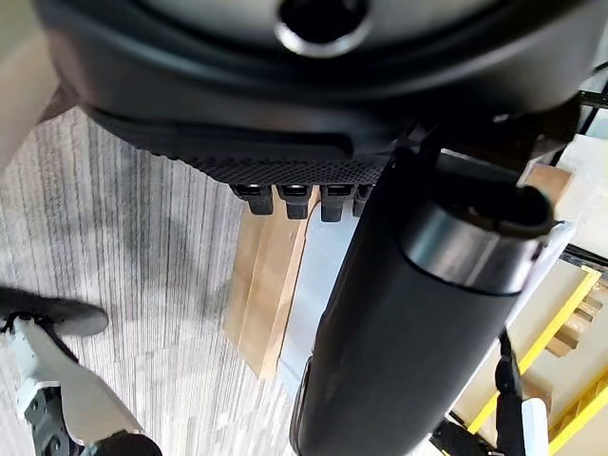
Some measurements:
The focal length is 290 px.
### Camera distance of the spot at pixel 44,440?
28.9 centimeters

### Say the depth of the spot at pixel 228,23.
3.6 centimeters

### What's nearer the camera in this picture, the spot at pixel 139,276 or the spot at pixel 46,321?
the spot at pixel 46,321

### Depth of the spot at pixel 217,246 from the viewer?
58.0 centimeters

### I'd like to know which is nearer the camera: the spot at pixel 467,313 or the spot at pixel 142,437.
the spot at pixel 467,313

